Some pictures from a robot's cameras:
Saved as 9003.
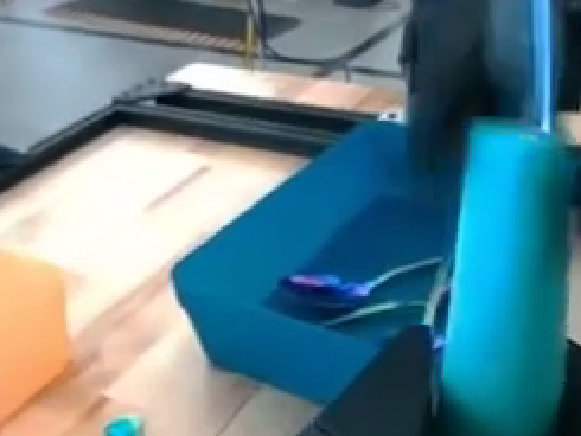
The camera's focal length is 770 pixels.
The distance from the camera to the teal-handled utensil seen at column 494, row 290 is 7.8 cm.
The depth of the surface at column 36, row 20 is 425.5 cm.
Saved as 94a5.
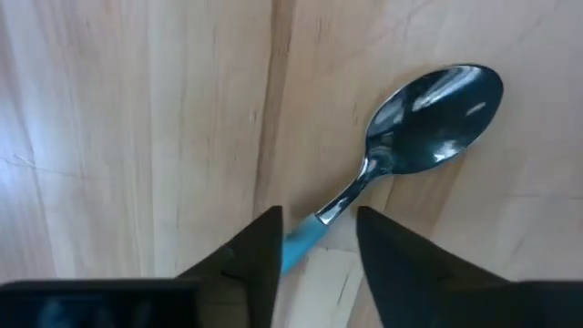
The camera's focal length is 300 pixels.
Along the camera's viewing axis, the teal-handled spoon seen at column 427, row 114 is 9.3 cm out.
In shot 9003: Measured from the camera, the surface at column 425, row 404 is 7.9 cm away.
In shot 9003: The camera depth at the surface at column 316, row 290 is 53.1 cm.
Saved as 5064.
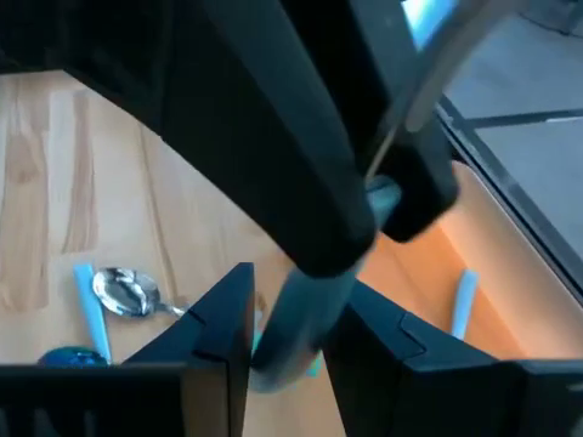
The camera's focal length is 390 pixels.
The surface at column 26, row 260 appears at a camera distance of 32.6 cm.
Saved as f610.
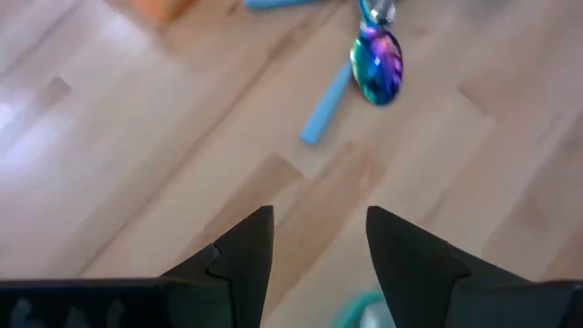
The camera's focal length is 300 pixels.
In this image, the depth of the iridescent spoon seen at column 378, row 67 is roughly 24.6 cm.
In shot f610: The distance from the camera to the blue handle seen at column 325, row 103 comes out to 25.6 cm.
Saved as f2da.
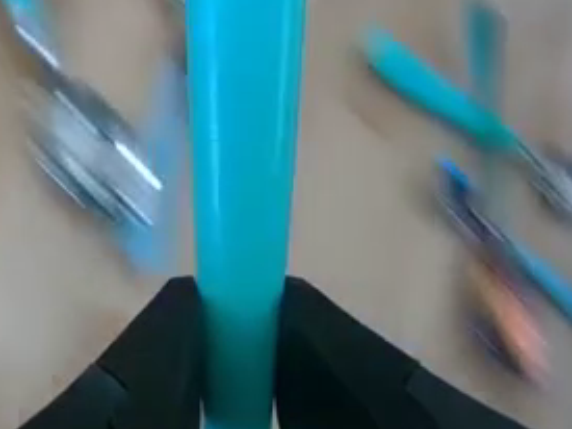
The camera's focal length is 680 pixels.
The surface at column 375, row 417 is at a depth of 6.6 cm.
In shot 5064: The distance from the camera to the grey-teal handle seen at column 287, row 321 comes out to 7.9 cm.
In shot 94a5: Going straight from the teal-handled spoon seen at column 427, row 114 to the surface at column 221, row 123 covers 7.0 cm.
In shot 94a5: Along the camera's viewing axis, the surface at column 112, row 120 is 10.7 cm out.
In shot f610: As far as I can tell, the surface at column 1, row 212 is 26.4 cm from the camera.
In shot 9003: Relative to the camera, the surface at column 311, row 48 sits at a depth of 348.2 cm.
